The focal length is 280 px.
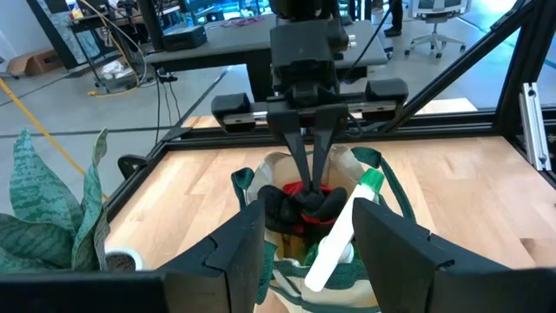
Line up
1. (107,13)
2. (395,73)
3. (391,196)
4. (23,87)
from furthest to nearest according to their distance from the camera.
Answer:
(23,87)
(107,13)
(395,73)
(391,196)

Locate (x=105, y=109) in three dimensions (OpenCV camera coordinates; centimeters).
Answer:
(-218.4, -61.5, 348.5)

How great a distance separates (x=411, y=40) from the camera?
3.88 m

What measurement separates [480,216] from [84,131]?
11.758 ft

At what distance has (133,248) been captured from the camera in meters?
0.44

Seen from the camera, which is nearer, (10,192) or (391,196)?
(10,192)

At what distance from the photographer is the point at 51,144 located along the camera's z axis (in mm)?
2874

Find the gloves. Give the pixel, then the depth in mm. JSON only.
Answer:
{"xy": [308, 196], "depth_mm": 252}

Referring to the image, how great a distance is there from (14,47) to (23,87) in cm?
76.1

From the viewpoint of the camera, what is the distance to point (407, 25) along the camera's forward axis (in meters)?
4.34

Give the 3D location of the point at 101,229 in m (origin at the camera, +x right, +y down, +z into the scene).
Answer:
(-0.174, 0.068, 0.271)

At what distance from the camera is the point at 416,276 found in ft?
0.21

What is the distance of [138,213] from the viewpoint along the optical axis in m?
0.51

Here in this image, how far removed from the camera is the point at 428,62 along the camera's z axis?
322.5cm

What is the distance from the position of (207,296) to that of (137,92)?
4.36 metres

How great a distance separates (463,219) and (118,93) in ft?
14.61

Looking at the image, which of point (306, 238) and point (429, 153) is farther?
point (429, 153)

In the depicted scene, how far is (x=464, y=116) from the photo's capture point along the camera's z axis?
58.4cm
